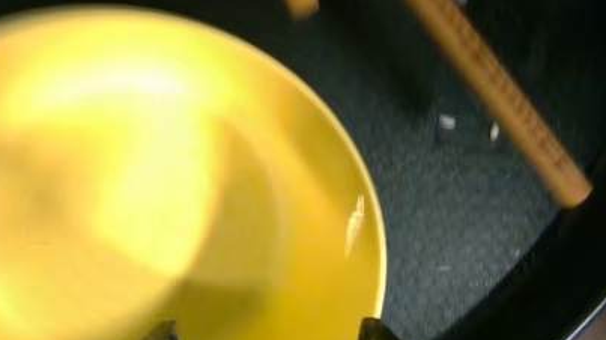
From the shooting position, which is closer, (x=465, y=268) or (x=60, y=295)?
(x=60, y=295)

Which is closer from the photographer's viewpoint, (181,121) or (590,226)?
(181,121)

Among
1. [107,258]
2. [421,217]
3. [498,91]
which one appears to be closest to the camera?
[498,91]

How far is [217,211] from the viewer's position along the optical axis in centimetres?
15.1

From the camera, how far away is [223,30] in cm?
14.2

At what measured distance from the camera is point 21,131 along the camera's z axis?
125 mm

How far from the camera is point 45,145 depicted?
0.13 m

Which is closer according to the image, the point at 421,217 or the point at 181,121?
the point at 181,121

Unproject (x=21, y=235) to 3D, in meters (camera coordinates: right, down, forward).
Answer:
(-0.082, 0.019, 0.136)

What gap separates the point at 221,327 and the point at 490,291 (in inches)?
3.89

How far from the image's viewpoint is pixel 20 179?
0.432 feet

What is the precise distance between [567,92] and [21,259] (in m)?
0.18

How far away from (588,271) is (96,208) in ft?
0.54

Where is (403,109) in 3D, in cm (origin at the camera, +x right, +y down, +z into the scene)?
(3.2, -2.0, 16.0)

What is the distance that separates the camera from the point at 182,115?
13.9 centimetres

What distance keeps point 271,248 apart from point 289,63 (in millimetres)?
58

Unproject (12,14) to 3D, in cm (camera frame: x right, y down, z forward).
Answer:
(-8.0, -4.3, 12.9)

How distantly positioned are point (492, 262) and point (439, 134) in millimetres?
53

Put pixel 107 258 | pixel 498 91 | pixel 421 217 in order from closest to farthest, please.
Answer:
pixel 498 91 < pixel 107 258 < pixel 421 217

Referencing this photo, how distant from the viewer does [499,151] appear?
0.561ft

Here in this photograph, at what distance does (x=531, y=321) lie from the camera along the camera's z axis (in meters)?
0.18

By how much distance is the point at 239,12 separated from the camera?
14.3cm

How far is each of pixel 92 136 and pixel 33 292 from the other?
0.05 meters
